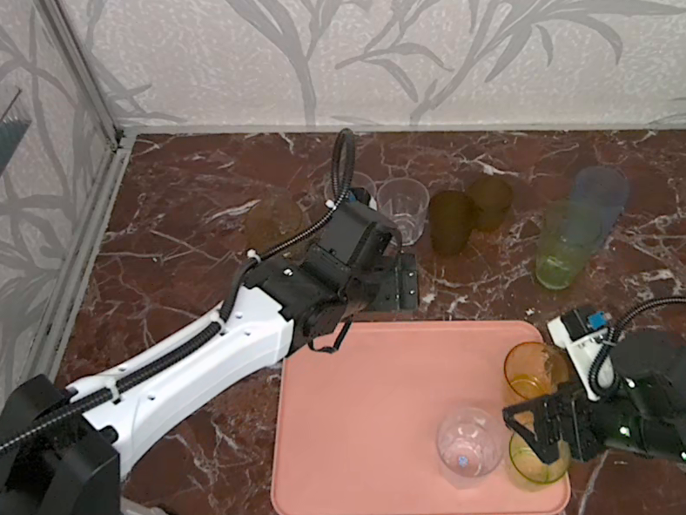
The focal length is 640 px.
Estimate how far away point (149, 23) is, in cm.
109.9
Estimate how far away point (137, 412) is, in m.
0.45
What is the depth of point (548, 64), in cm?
117.8
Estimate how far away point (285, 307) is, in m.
0.57
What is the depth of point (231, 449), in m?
0.86
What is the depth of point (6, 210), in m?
0.97
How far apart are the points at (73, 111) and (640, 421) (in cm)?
104.0
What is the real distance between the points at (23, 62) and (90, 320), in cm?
41.7
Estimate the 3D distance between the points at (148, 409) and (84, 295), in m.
0.64
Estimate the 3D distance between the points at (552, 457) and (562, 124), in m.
0.76
